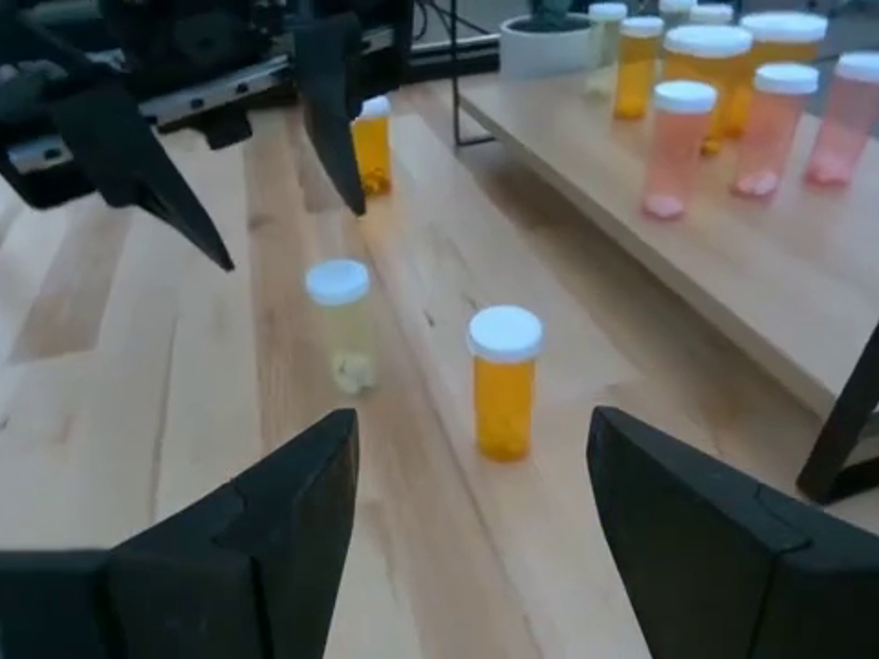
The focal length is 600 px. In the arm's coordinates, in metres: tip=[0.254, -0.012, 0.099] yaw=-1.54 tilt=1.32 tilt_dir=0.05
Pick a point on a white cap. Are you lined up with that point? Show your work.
White cap: pixel (506, 332)
Where the gripper would land, going straight down: below the image
Error right in the image ~ 0.017 m
Error up in the image ~ 0.099 m
Image right, in the arm's axes = (cos(yaw), sin(yaw)) = (cos(-1.54), sin(-1.54)) = (0.031, -1.000)
Image up, in the arm's axes = (-sin(yaw), cos(yaw)) = (1.000, 0.031)
Move = error right * image right + error up * image up = 0.017 * (0.031, -1.000) + 0.099 * (1.000, 0.031) = (0.100, -0.014) m
Goal = tip + move = (0.254, -0.012) + (0.100, -0.014) = (0.354, -0.026) m
Length of the move = sqrt(0.100**2 + (-0.014)**2) = 0.101 m
Lined up (within 0.02 m)? 0.101 >= 0.02, so no
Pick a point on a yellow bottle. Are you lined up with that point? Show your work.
Yellow bottle: pixel (640, 26)
Where the gripper would land, going straight down: below the image
Error right in the image ~ 0.132 m
Error up in the image ~ 0.352 m
Image right, in the arm's axes = (cos(yaw), sin(yaw)) = (cos(-1.54), sin(-1.54)) = (0.031, -1.000)
Image up, in the arm's axes = (-sin(yaw), cos(yaw)) = (1.000, 0.031)
Move = error right * image right + error up * image up = 0.132 * (0.031, -1.000) + 0.352 * (1.000, 0.031) = (0.356, -0.121) m
Goal = tip + move = (0.254, -0.012) + (0.356, -0.121) = (0.610, -0.133) m
Length of the move = sqrt(0.356**2 + (-0.121)**2) = 0.376 m
Lined up (within 0.02 m)? 0.376 >= 0.02, so no
